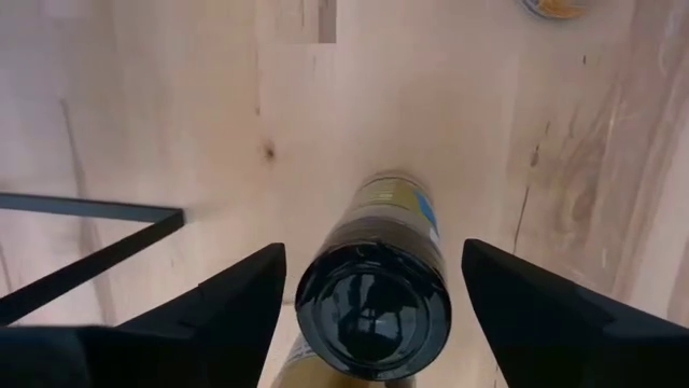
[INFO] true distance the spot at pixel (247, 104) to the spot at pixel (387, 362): 6.1 inches
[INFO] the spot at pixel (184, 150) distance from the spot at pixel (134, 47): 2.5 inches
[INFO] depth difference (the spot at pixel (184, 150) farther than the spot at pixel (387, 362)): 4.5 inches
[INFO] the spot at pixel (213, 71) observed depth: 7.7 inches
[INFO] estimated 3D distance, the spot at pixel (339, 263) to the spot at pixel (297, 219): 4.7 inches
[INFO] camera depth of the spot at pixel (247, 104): 7.7 inches
